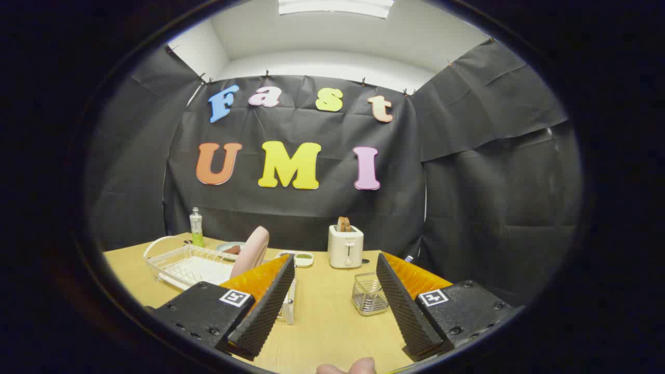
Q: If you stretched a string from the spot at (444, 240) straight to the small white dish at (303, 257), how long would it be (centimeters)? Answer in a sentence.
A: From the spot at (444, 240) to the small white dish at (303, 257) it is 77.7 centimeters.
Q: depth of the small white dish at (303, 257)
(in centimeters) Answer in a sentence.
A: Relative to the camera, the small white dish at (303, 257) sits at a depth of 66.9 centimeters.
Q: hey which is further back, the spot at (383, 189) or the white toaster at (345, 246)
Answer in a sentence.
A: Between the spot at (383, 189) and the white toaster at (345, 246), the more distant from the lens is the spot at (383, 189).
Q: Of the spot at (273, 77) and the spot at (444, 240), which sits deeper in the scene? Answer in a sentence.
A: Comparing the spot at (273, 77) with the spot at (444, 240), the object at greater depth is the spot at (273, 77).
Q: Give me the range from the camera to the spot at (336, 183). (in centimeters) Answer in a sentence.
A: The spot at (336, 183) lies at roughly 96.7 centimeters from the camera.
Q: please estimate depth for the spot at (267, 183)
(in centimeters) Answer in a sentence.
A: From where the picture was taken, the spot at (267, 183) is about 88.5 centimeters away.
